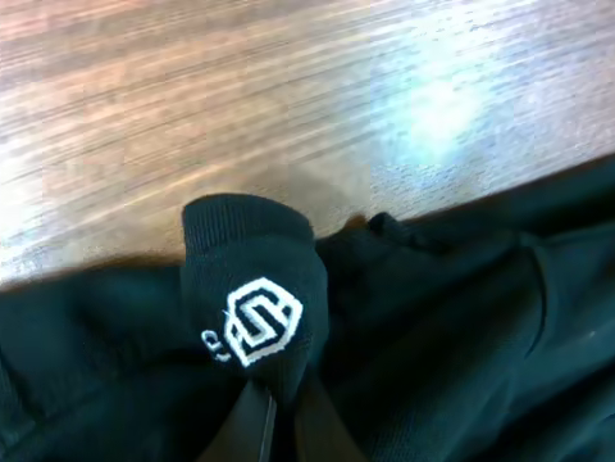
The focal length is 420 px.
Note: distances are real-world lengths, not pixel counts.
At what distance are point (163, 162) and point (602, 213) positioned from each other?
21.9 cm

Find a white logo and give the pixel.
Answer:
(259, 322)

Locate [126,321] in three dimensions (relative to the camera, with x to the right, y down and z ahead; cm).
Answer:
(-6.2, 3.1, 13.9)

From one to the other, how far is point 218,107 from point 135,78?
0.093 ft

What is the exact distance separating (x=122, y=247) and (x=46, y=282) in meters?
0.026

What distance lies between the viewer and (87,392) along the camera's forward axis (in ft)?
0.437

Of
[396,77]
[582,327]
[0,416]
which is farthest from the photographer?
[582,327]

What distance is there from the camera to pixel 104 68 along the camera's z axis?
130 mm

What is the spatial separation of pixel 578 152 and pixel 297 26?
0.158 metres

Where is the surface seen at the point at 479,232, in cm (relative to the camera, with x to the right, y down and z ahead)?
(7.9, 0.1, 19.3)

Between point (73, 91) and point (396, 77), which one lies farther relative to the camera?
point (396, 77)

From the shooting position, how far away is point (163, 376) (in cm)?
14.3

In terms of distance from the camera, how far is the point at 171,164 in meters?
0.143

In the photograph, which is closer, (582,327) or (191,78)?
(191,78)

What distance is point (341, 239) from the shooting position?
0.169 metres

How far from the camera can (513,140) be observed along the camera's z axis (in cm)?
19.8

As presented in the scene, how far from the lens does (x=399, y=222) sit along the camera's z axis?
178 mm

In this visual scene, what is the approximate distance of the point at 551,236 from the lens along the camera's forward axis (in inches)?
8.08
